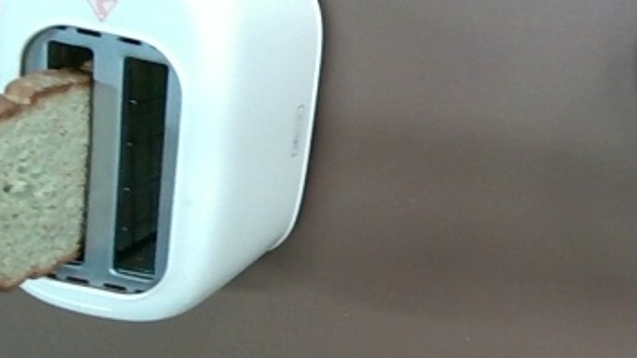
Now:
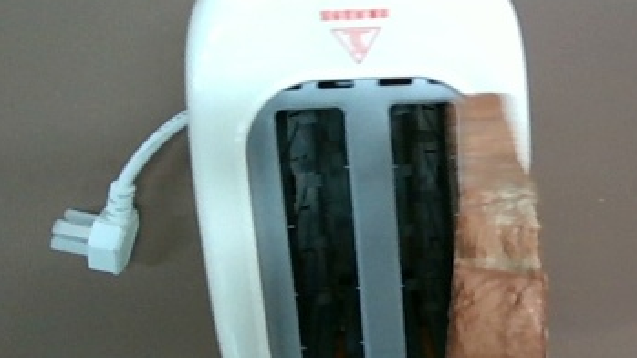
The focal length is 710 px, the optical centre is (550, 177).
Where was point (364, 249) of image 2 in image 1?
[93, 151]
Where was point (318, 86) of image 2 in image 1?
[77, 31]
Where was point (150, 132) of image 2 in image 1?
hidden
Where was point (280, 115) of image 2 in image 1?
[52, 44]
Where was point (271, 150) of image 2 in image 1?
[43, 66]
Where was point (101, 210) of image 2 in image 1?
hidden
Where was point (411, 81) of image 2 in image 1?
[140, 43]
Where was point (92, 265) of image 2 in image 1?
hidden
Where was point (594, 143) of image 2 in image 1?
[412, 152]
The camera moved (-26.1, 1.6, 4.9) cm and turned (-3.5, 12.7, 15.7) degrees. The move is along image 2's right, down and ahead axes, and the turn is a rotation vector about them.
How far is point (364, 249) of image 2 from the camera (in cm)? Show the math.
Match in image 1: (93, 151)
Lens distortion: small
Corrected for the turn = (93, 151) rotated by (3.5, -12.7, -15.7) degrees = (-162, 272)
Parallax in x = -162 - 364 = -526 px
Pixels from centre = -162 - 550 = -712 px
Depth = (focal length * move right - pixels from centre * move ahead) / parallax = (710 * (-26.1) - (-712) * 4.9) / (-526) = (-18531 - (-3488.8)) / (-526) = -15042.2 / (-526) = 28.6 cm
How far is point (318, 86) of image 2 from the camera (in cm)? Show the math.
Match in image 1: (77, 31)
Lens distortion: small
Corrected for the turn = (77, 31) rotated by (3.5, -12.7, -15.7) degrees = (-236, 139)
Parallax in x = -236 - 318 = -554 px
Pixels from centre = -236 - 550 = -786 px
Depth = (focal length * move right - pixels from centre * move ahead) / parallax = (710 * (-26.1) - (-786) * 4.9) / (-554) = (-18531 - (-3851.4)) / (-554) = -14679.6 / (-554) = 26.5 cm
